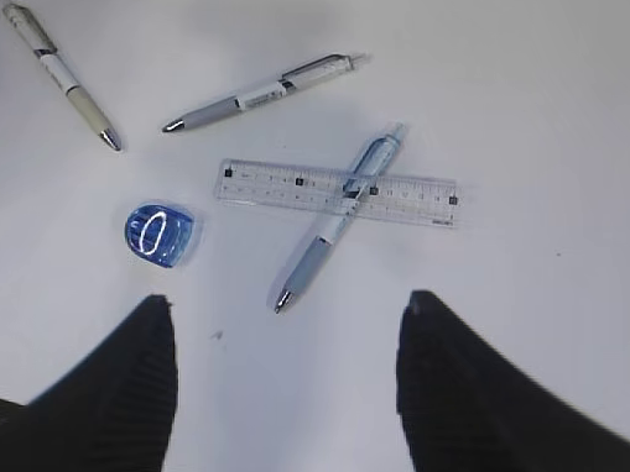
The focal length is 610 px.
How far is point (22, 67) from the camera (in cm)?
44.0
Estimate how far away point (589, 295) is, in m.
0.381
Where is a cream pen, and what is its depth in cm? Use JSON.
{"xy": [57, 72], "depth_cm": 42.8}
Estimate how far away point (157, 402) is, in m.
0.104
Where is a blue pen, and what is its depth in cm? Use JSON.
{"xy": [338, 220], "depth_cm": 39.3}
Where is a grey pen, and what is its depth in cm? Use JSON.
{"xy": [263, 94], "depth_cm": 41.3}
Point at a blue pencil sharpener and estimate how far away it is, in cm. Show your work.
Position in the image: (159, 234)
Endpoints: (127, 224), (189, 244)
Size in pixels = sqrt((189 - 127)^2 + (244 - 224)^2) = 65 px
Actual size: about 4.2 cm
Distance from the camera = focal length * actual size / size in pixels = 610 * 4.2 / 65 = 39.4 cm
